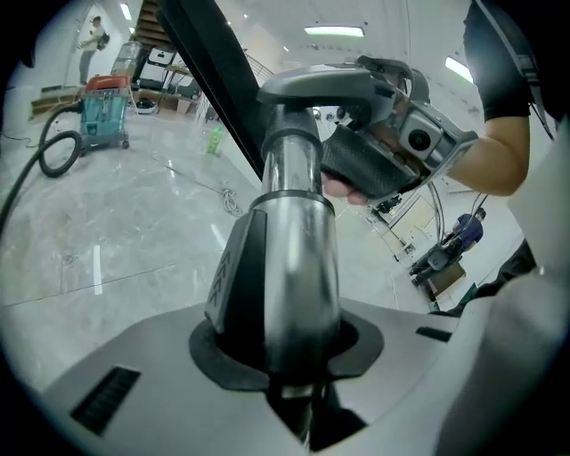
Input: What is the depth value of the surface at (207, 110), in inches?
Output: Approx. 86.5 in
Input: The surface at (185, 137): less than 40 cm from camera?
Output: No
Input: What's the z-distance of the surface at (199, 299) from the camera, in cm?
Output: Approx. 28.9 cm
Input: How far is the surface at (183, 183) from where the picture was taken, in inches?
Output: Approx. 21.8 in
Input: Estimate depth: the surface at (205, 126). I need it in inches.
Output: Approx. 62.9 in
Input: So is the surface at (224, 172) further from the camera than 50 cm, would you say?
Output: Yes
